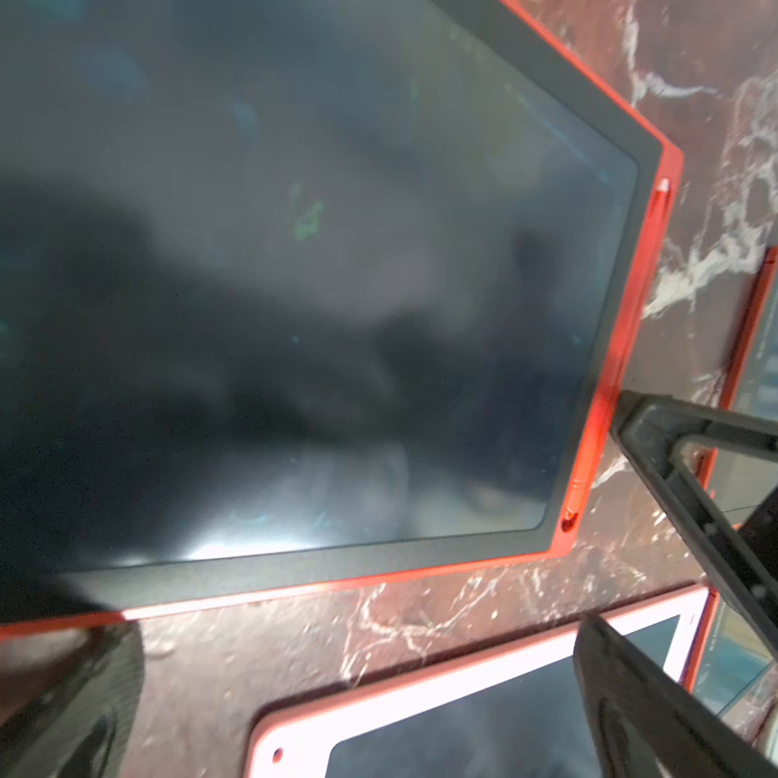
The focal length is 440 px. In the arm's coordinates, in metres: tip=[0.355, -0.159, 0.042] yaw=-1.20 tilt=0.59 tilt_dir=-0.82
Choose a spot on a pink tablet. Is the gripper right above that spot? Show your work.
Pink tablet: pixel (485, 714)
Spot straight below the gripper: (313, 576)
Gap right in the picture ≈ 0.069 m
Gap up in the picture ≈ -0.084 m
Picture right, in the arm's axes = (cos(yaw), sin(yaw)) = (cos(-1.20), sin(-1.20)) = (0.362, -0.932)
Picture up, in the arm's axes = (-sin(yaw), cos(yaw)) = (0.932, 0.362)
Move = gap right × picture right + gap up × picture up = 0.069 × (0.362, -0.932) + (-0.084) × (0.932, 0.362) = (-0.053, -0.095) m
Target = tip + move = (0.355, -0.159) + (-0.053, -0.095) = (0.302, -0.254) m
Length of the move = √((-0.053)² + (-0.095)²) = 0.109 m
Lined up (within 0.02 m)? 0.109 ≥ 0.02, so no
